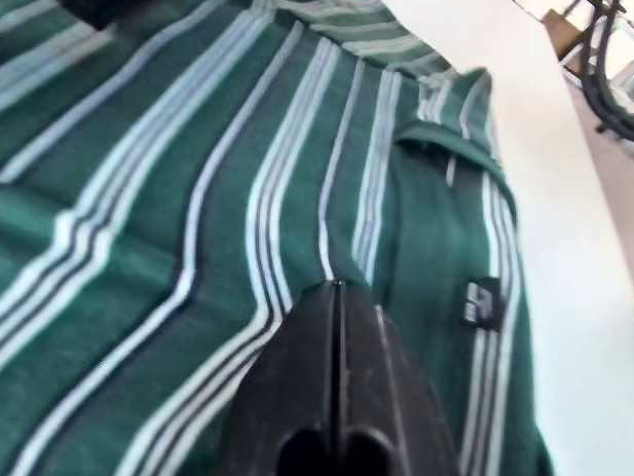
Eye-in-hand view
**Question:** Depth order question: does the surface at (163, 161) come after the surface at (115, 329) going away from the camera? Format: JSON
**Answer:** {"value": true}

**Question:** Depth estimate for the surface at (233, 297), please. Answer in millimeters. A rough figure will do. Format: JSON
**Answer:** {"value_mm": 98}

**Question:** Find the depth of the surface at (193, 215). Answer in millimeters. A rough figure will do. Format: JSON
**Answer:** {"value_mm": 108}

